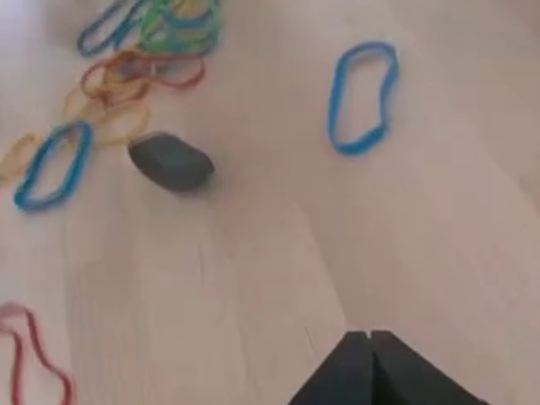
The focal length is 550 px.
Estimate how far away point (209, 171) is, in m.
0.294
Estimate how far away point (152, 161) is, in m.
0.297
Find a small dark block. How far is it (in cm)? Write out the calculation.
Pixel: (171, 163)
Edges: (157, 183), (182, 141)
Apparent size = √((182 − 157)² + (183 − 141)²) = 49 px
True size ≈ 2.7 cm
Depth = focal length × true size / apparent size = 550 × 2.7 / 49 = 30.3 cm
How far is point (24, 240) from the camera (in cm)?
33.3
